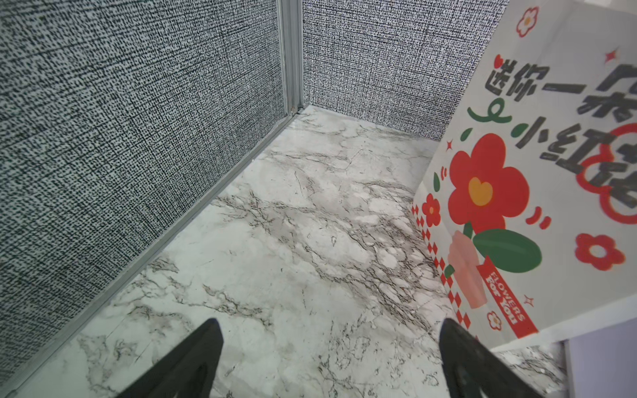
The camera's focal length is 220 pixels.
Comparing how far the spot at (149, 60) and the spot at (385, 166) are from the camera, the farther is the spot at (385, 166).
Comparing how far the spot at (566, 119) and the spot at (186, 131) are from the camera, the farther is the spot at (186, 131).
Comparing how far the spot at (140, 70) and the spot at (301, 148) are from the camera, the farther is the spot at (301, 148).
Judging by eye, the spot at (272, 268) is 12 inches from the camera.
Straight-line distance, the spot at (272, 268) to the spot at (186, 131): 10 inches.
